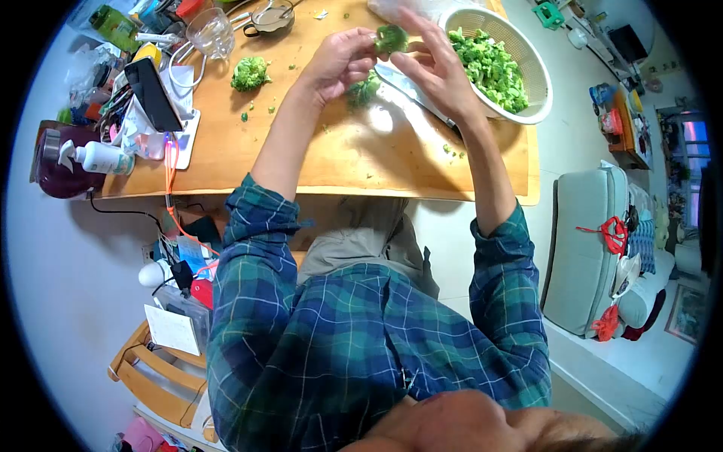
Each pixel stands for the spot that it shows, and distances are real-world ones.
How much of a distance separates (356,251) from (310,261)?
4.60 inches

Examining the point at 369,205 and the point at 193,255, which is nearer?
the point at 369,205

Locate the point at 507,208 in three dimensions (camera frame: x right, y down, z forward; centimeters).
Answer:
(19.7, -1.6, 27.2)

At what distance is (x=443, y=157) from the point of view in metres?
0.36

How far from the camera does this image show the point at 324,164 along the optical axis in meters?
0.34

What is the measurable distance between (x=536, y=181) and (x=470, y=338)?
340 millimetres

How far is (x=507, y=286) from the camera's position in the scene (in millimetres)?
271

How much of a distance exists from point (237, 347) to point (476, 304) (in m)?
0.34

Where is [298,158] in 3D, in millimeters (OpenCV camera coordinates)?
(-84, -80, 288)

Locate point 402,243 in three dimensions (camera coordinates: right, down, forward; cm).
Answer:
(9.3, 5.5, 54.4)

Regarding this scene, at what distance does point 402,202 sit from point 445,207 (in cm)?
67.5

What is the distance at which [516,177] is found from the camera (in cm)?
37.4

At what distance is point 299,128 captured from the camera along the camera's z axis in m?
0.26

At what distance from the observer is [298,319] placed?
26.3 centimetres

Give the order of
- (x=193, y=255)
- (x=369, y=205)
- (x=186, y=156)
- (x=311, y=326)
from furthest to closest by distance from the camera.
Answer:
(x=193, y=255) > (x=369, y=205) > (x=186, y=156) > (x=311, y=326)

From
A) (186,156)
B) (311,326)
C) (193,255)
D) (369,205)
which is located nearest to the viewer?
(311,326)

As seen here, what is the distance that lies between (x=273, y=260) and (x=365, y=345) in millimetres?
166

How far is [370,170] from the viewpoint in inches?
13.67

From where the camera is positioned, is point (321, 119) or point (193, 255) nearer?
point (321, 119)

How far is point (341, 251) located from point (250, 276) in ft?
0.82

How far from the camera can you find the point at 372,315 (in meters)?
0.33

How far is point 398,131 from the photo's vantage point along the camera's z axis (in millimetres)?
348

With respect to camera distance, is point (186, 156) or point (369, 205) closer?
point (186, 156)
